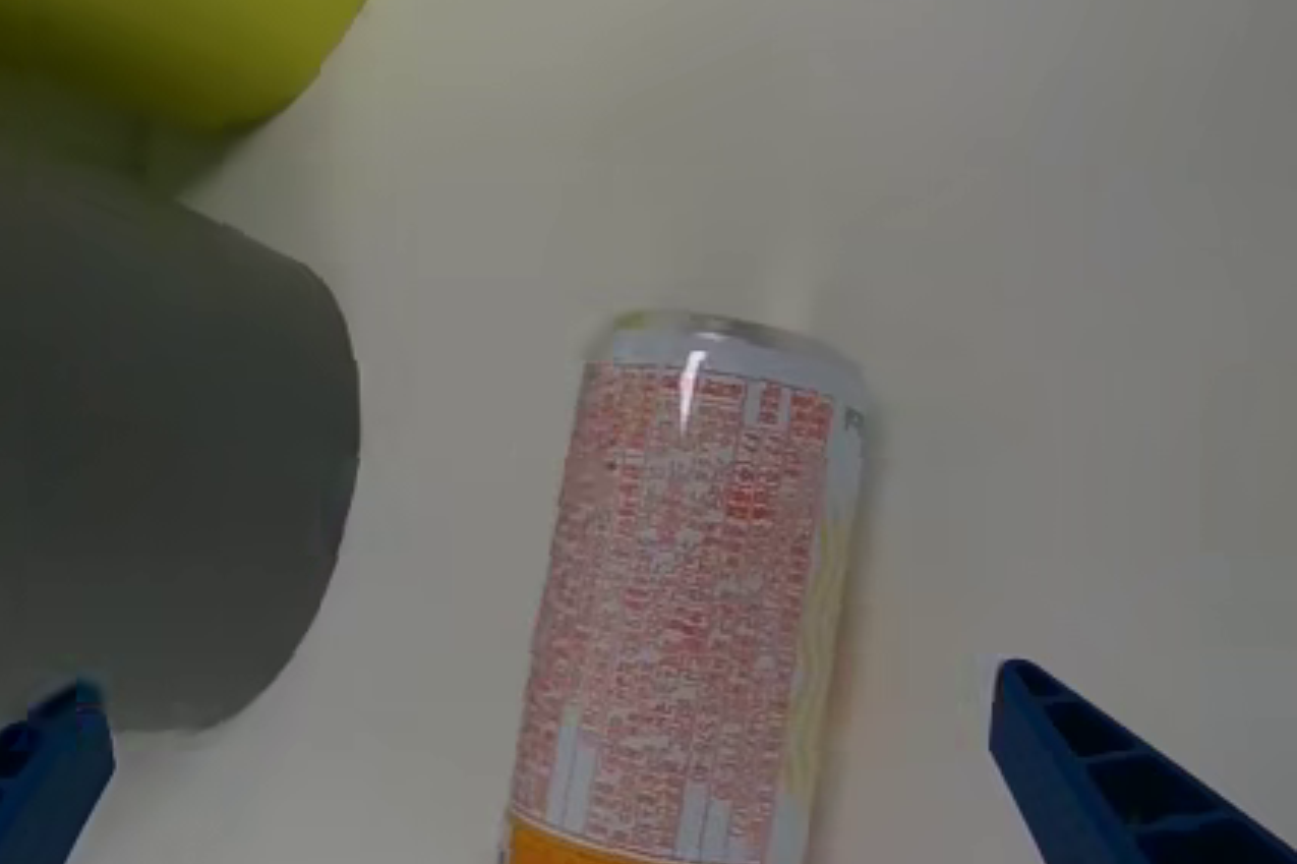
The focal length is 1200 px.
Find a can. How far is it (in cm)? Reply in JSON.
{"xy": [666, 743], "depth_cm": 18.8}
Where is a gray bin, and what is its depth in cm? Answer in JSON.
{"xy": [47, 438], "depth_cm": 27.7}
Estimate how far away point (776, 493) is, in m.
0.195
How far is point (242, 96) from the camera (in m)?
0.415
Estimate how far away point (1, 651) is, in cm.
28.6
